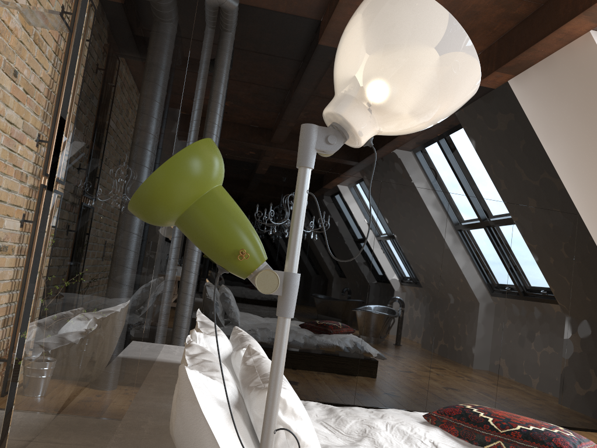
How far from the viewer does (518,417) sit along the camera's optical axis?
8.24 feet

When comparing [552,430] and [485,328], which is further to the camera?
[485,328]

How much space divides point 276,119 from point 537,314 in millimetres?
3013

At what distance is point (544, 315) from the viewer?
4843 millimetres

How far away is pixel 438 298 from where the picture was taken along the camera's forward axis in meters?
4.68

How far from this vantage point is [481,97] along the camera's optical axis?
490cm

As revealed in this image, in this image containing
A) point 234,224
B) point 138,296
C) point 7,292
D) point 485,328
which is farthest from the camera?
point 485,328

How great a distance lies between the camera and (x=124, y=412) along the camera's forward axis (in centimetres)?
182

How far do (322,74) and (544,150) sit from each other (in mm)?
2255

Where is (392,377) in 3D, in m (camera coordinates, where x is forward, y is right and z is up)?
(4.56, 0.82, -1.35)

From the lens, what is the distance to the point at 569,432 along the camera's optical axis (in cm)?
241

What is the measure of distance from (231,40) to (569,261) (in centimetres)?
371

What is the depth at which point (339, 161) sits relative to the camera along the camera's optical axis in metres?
4.62

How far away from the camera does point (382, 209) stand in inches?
183

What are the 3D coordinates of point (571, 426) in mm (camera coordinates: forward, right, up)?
(4806, 2534, -1883)

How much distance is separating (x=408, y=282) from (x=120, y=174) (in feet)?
12.6

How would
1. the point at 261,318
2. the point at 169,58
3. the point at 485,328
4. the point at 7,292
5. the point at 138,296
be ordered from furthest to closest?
the point at 485,328
the point at 261,318
the point at 7,292
the point at 138,296
the point at 169,58

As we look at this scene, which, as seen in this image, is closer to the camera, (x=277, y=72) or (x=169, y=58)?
(x=169, y=58)

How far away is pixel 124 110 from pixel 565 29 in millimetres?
3686

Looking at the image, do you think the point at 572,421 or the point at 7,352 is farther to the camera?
the point at 572,421

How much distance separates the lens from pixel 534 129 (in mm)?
4953

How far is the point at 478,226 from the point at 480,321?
872mm

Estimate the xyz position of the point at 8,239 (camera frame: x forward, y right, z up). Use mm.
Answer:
(3264, -1831, -98)
